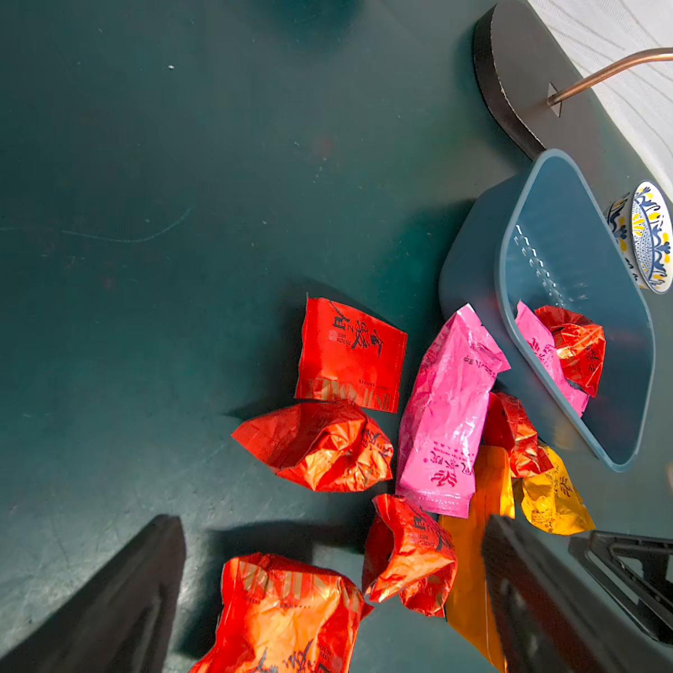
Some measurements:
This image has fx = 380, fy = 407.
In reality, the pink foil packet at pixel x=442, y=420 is 4.6 cm wide.
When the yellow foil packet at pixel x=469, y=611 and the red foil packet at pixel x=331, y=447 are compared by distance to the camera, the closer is the red foil packet.
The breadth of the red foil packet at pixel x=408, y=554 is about 5.5 cm.
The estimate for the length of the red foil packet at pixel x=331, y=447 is 7.5 cm.
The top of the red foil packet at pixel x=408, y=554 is 4.7 cm above the work surface.
